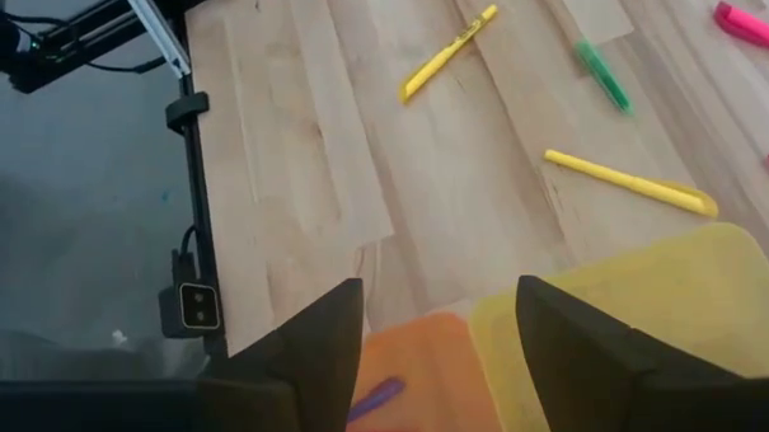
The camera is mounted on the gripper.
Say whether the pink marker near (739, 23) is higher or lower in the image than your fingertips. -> higher
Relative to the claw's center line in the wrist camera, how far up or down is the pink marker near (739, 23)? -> up: 3.7 in
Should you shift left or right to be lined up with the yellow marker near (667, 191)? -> right
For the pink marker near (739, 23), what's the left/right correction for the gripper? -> right: 10.8 in
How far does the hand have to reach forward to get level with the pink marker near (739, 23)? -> 11.4 in
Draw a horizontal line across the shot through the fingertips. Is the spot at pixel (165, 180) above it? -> yes
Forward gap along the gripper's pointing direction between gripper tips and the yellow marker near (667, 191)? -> 8.6 in
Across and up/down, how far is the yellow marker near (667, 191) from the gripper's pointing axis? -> right: 7.9 in / down: 1.3 in
